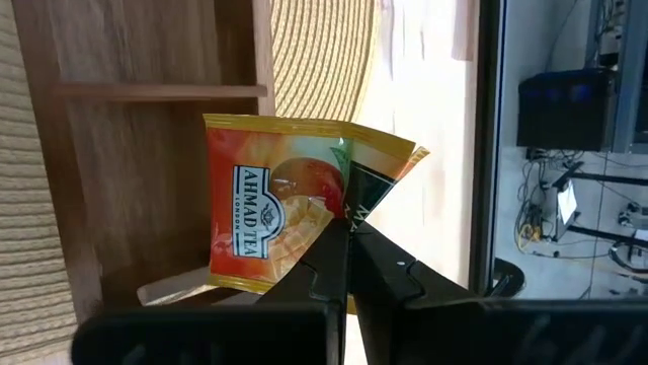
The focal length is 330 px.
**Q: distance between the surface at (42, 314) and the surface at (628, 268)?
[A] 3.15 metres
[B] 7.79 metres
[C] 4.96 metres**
C

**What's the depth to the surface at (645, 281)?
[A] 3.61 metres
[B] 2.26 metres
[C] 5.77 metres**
A

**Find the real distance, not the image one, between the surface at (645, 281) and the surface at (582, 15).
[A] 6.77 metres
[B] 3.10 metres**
B

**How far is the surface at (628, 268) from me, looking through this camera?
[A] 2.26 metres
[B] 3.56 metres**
B

